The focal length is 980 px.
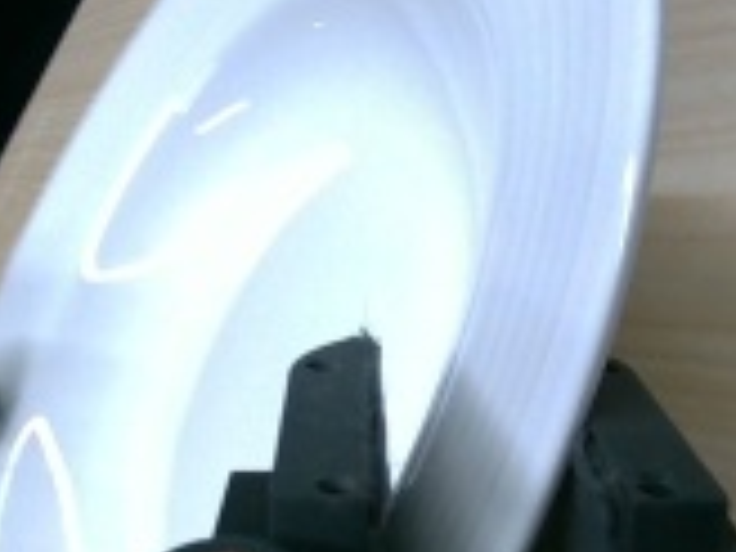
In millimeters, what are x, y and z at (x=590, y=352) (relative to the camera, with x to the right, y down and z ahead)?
(18, 6, 79)

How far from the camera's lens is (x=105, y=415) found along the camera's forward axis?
22.9 cm

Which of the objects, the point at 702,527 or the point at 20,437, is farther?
the point at 20,437

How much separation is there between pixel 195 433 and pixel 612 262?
15.3cm

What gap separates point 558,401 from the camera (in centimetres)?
7.9

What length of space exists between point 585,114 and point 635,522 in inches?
1.51

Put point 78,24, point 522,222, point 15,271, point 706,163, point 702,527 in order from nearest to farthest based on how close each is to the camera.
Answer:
1. point 702,527
2. point 522,222
3. point 706,163
4. point 15,271
5. point 78,24

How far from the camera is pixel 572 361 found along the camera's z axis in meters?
0.08

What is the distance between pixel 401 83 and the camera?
0.604 ft

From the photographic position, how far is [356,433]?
8.4 cm

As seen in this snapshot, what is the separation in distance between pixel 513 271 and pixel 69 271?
177 mm

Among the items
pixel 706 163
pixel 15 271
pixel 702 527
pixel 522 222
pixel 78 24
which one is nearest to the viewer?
pixel 702 527

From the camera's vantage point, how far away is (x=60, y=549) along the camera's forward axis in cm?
21.6

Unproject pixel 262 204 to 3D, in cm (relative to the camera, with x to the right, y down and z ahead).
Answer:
(-2.4, -1.6, 22.2)

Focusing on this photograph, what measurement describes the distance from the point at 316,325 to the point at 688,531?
0.13 meters

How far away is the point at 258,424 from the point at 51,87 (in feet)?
1.18

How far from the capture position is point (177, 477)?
215 mm

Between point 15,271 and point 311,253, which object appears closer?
point 311,253

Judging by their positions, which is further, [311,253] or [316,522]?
[311,253]

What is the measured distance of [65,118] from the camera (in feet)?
1.53

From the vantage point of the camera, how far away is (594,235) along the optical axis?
0.08 m

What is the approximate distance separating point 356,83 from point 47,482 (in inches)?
4.56

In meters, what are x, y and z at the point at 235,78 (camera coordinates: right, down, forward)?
(-0.030, -0.044, 0.223)
